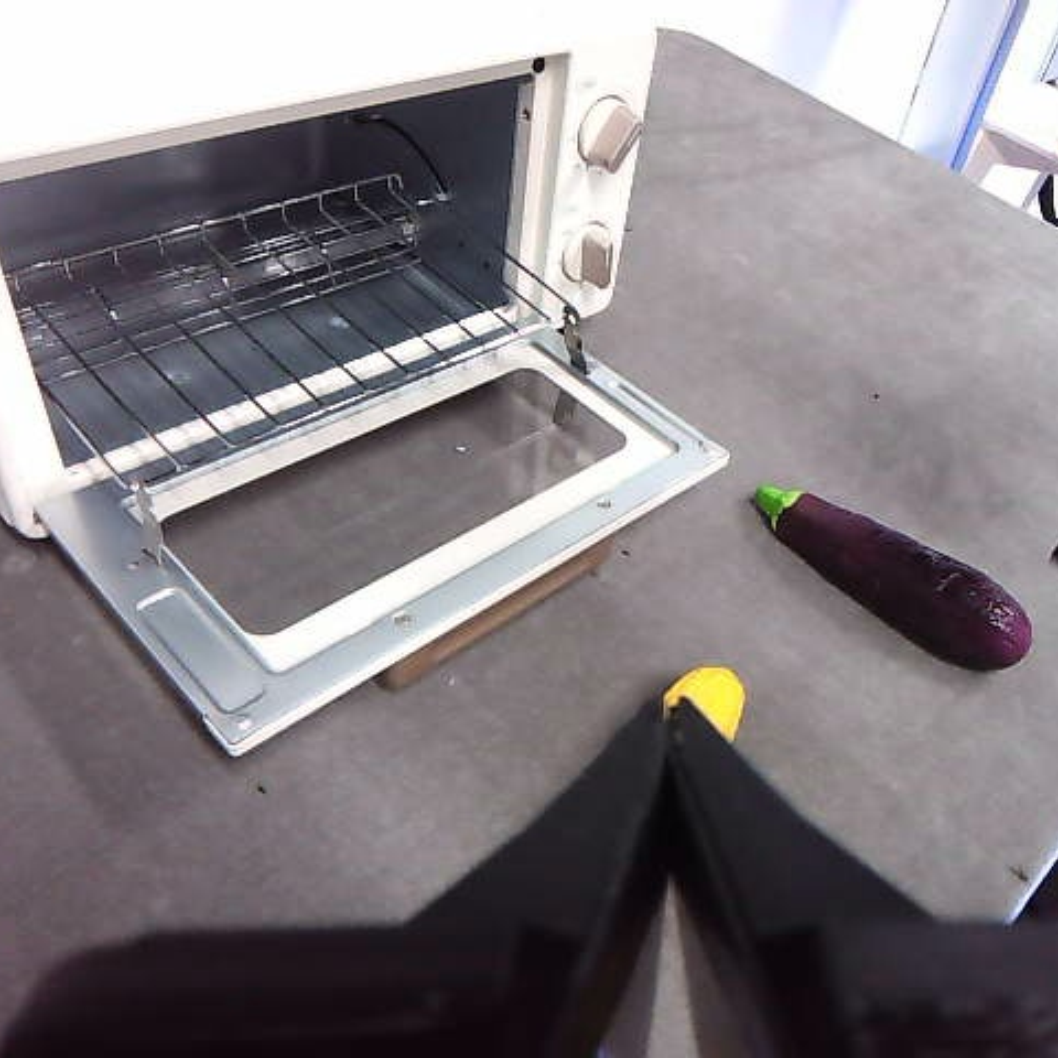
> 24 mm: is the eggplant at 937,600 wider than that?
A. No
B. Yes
B
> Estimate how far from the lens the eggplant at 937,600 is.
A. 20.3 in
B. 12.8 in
A
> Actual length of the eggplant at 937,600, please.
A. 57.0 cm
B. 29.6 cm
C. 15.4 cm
C
